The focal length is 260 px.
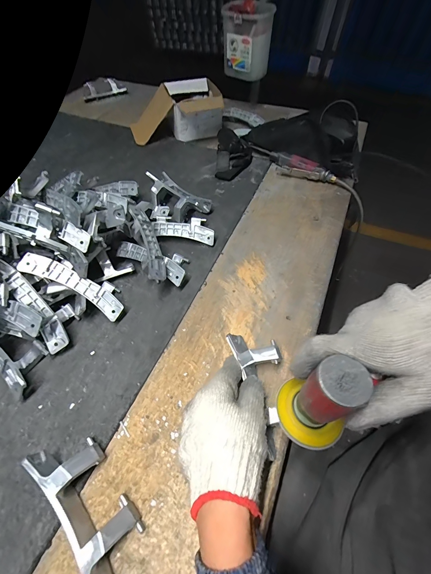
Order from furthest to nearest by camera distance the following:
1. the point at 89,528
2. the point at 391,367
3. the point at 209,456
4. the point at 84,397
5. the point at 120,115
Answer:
the point at 120,115 > the point at 84,397 > the point at 89,528 > the point at 209,456 > the point at 391,367

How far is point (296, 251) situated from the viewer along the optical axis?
492 millimetres

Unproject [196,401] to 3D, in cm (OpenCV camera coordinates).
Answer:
(-2.0, 12.0, 27.1)

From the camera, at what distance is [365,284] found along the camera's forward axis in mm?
1345

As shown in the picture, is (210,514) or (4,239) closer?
(210,514)

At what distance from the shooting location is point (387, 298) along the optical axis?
0.239 meters

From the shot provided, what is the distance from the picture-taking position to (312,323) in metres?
0.400

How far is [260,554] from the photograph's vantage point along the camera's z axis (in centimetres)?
20.4

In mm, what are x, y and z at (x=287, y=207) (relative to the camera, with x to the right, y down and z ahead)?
(160, -177, 574)

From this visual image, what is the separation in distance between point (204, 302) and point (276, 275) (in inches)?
5.42

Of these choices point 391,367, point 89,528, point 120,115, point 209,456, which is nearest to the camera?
point 391,367

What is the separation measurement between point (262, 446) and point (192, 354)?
6.44 inches

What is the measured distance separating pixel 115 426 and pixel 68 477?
0.065 m

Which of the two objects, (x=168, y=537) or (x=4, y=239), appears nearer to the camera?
(x=168, y=537)

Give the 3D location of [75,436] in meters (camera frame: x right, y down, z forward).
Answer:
(-0.172, 0.184, 0.320)

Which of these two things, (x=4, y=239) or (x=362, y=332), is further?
(x=4, y=239)

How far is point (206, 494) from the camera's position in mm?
215

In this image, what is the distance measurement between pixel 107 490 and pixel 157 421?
84 mm

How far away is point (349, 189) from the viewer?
579 mm

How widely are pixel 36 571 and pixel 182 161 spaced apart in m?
0.720

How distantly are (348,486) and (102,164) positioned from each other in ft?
2.679

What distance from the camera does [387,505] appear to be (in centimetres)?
26.0

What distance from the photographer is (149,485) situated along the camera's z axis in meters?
0.291
